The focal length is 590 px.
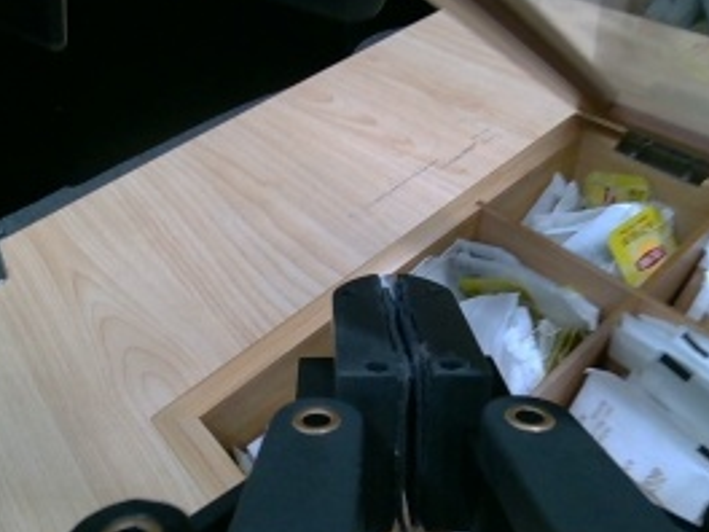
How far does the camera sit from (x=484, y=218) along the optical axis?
0.24 meters

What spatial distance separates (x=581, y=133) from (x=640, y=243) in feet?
0.20

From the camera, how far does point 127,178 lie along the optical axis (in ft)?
1.33

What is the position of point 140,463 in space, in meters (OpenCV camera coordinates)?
(-0.095, 0.088, 0.255)

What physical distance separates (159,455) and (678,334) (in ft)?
0.70

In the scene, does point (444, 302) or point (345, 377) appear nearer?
point (345, 377)

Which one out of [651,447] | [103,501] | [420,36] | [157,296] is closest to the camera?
[651,447]

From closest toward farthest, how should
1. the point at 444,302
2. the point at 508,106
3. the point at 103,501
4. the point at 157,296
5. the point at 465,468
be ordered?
1. the point at 465,468
2. the point at 444,302
3. the point at 103,501
4. the point at 157,296
5. the point at 508,106

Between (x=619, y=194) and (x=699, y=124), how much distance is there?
4.4 centimetres

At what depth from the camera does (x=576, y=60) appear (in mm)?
213

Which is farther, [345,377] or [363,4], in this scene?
[363,4]

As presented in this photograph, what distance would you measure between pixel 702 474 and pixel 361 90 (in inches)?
14.17

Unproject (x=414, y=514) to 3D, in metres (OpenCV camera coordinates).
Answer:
(0.008, 0.035, 0.081)

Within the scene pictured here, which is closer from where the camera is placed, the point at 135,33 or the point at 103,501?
the point at 103,501

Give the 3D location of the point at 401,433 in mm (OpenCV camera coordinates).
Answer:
(6, 23, 80)

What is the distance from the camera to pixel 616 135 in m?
0.26

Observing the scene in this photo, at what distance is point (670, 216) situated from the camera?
246 millimetres

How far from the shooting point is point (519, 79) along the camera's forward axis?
43.9 cm

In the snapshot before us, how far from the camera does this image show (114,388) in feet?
0.93

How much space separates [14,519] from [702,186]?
0.32 m

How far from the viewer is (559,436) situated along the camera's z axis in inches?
2.66

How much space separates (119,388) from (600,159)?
0.25m

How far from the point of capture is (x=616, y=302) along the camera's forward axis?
0.20 meters
